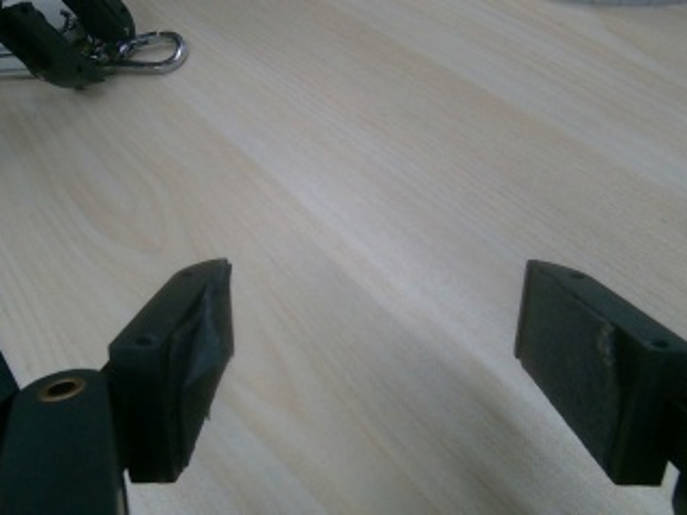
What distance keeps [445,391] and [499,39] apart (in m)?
0.14

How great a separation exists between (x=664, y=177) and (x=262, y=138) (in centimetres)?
14.0

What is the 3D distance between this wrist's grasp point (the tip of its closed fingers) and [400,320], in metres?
0.03

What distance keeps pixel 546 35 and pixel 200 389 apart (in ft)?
0.61

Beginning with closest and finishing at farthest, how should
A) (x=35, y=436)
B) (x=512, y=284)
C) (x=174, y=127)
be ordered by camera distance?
1. (x=35, y=436)
2. (x=512, y=284)
3. (x=174, y=127)

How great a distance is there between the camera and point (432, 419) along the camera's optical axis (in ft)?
0.42

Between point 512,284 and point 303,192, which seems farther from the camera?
point 303,192

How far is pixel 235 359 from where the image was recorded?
14.3cm

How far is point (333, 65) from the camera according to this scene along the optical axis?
196 millimetres

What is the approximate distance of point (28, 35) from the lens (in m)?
0.18

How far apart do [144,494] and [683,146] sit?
0.649ft

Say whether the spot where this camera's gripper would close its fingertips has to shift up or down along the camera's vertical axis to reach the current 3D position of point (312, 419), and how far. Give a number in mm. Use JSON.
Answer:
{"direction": "down", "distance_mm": 39}

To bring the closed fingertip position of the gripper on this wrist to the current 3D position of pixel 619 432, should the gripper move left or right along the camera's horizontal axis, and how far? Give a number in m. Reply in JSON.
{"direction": "right", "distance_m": 0.035}

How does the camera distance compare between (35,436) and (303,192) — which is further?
(303,192)

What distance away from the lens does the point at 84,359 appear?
0.496ft

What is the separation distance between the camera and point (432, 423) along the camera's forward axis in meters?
0.13

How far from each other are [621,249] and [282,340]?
10.7cm

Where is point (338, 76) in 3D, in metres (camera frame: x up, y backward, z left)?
(0.075, -0.193, 0.002)

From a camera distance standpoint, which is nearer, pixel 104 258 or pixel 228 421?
pixel 228 421

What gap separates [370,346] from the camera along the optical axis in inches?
5.48

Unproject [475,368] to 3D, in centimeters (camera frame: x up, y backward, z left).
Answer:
(-3.1, -13.2, -3.7)

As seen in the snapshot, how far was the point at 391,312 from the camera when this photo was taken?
5.64 inches

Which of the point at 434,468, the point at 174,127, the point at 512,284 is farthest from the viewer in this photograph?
the point at 174,127

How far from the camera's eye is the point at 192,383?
7.6cm

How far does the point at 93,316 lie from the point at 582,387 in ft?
0.49

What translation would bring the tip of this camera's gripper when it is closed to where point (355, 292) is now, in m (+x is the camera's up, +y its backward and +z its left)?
(-0.005, -0.035, 0.002)

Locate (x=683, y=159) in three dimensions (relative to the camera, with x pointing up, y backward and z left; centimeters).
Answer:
(3.2, -15.3, -11.0)
